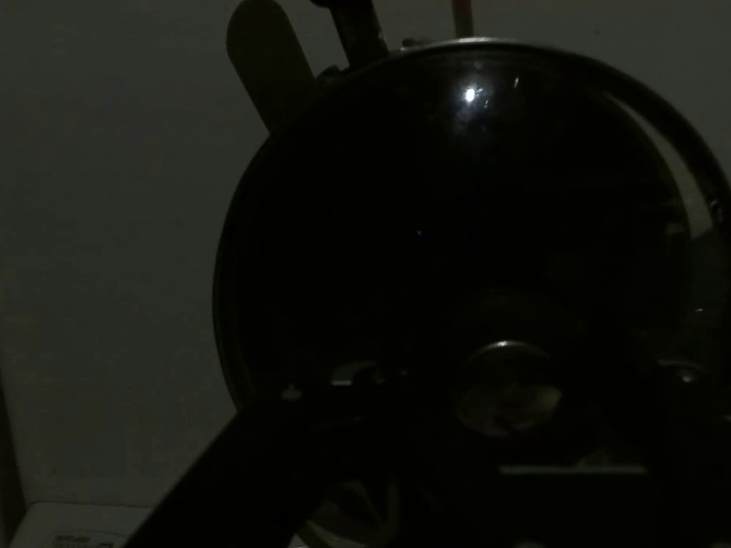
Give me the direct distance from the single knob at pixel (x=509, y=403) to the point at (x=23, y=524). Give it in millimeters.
408
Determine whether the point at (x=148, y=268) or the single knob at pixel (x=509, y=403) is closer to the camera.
single knob at pixel (x=509, y=403)
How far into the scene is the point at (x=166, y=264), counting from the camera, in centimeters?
34.6
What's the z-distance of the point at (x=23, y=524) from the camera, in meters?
0.409
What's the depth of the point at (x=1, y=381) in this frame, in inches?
15.2
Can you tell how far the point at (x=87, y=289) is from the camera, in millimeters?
356
